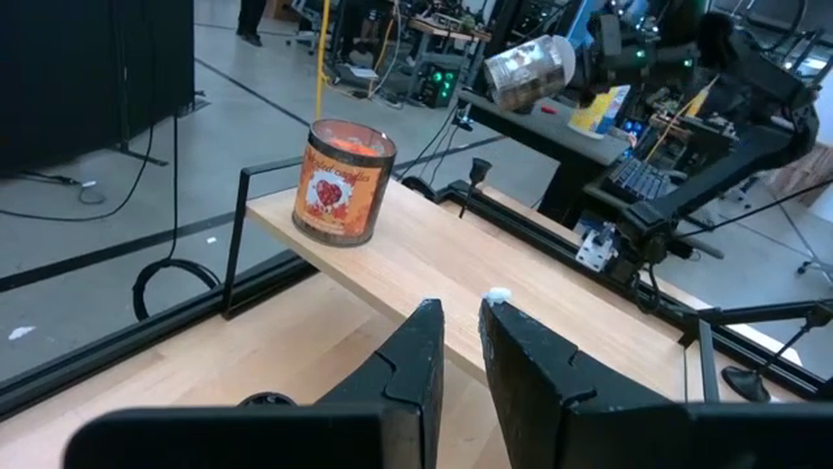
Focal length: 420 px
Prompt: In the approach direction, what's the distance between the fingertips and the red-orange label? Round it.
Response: roughly 9 inches

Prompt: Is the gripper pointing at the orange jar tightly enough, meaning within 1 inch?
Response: no

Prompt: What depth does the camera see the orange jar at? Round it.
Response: roughly 13 inches

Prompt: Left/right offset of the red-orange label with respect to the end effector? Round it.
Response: left 3 inches

